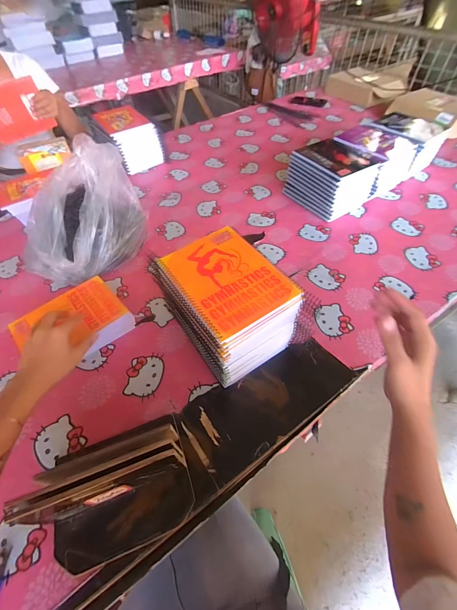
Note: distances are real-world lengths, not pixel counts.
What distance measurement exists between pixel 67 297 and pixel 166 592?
2.022ft

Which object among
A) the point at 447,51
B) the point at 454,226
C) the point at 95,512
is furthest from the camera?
the point at 447,51

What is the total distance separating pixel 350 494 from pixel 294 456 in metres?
0.264

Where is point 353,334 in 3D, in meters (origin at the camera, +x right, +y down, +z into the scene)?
(0.265, 0.063, 0.592)

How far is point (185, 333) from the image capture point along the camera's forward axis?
23.71 inches

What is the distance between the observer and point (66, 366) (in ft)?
1.465

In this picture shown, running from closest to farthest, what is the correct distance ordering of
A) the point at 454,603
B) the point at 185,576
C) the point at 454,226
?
the point at 454,603, the point at 185,576, the point at 454,226

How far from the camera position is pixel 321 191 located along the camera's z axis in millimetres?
805

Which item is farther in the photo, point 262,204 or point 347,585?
point 347,585

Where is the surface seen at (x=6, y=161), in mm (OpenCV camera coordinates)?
(-897, -579, 1126)

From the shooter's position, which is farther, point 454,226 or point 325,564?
point 325,564

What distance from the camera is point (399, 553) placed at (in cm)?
36.4

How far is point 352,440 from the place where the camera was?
4.139ft

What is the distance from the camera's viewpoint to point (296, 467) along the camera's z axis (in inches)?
50.58

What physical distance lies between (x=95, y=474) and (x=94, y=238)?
48.9cm

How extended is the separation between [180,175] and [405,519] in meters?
1.082

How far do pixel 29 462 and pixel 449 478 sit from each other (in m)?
1.700

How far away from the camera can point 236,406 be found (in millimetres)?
510

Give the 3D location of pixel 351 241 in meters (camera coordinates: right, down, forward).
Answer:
(0.341, -0.175, 0.775)

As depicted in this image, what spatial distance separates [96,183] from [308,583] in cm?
153.8

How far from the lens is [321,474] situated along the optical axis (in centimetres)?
125.7

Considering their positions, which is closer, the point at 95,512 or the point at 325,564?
the point at 95,512

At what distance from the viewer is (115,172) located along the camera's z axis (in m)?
0.689
